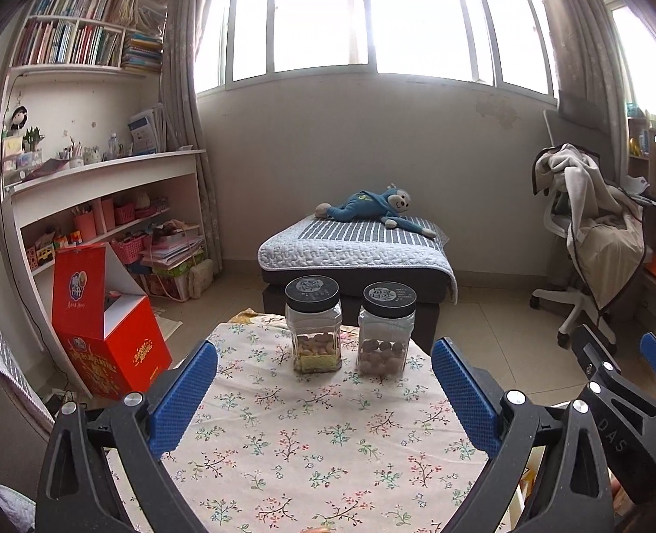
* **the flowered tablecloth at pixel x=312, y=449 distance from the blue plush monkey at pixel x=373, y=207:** 838mm.
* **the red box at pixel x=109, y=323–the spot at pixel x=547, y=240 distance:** 1947mm.
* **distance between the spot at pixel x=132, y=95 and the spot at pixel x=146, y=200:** 682mm.
